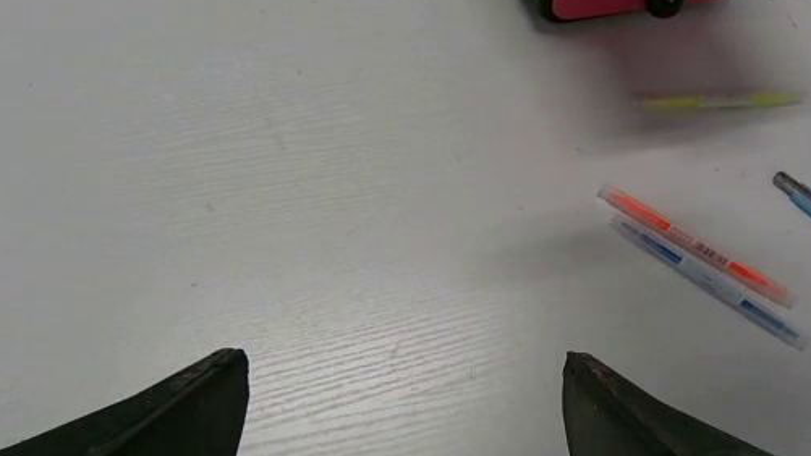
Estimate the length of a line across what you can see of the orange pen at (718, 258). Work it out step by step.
True size ≈ 15.1 cm
Opposite edges: (602, 189), (793, 303)
Apparent size = √((793 − 602)² + (303 − 189)²) = 222 px
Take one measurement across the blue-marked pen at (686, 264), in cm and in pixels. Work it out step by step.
True size ≈ 15.2 cm
Opposite edges: (614, 216), (805, 343)
Apparent size = √((805 − 614)² + (343 − 216)²) = 229 px
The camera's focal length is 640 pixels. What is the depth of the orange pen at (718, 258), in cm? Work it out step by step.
Distance = focal length × true size ÷ apparent size = 640 × 15.1 ÷ 222 = 43.5 cm
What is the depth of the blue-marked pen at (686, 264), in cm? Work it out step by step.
Distance = focal length × true size ÷ apparent size = 640 × 15.2 ÷ 229 = 42.5 cm
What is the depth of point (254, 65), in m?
0.439
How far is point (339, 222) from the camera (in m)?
0.403
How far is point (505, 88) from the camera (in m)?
0.465
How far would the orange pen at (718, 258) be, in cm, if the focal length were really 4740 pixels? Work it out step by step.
Distance = focal length × true size ÷ apparent size = 4740 × 15.1 ÷ 222 = 322.4 cm
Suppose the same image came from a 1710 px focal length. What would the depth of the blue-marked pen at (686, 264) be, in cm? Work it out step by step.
Distance = focal length × true size ÷ apparent size = 1710 × 15.2 ÷ 229 = 113.5 cm
